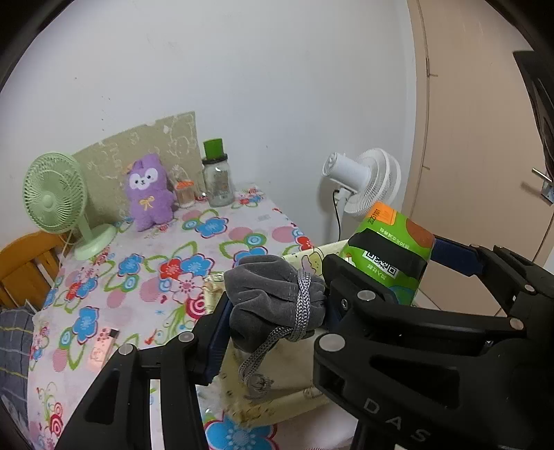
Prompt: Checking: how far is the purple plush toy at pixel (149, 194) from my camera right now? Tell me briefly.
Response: Looks like 48.7 centimetres.

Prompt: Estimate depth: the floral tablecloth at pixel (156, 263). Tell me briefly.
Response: It's about 39.3 centimetres away.

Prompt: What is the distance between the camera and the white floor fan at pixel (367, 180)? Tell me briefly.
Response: Roughly 67.4 centimetres.

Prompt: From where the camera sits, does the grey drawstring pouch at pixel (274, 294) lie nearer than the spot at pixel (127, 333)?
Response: Yes

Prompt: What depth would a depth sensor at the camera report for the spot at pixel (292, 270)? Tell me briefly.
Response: Looks like 11.5 centimetres.

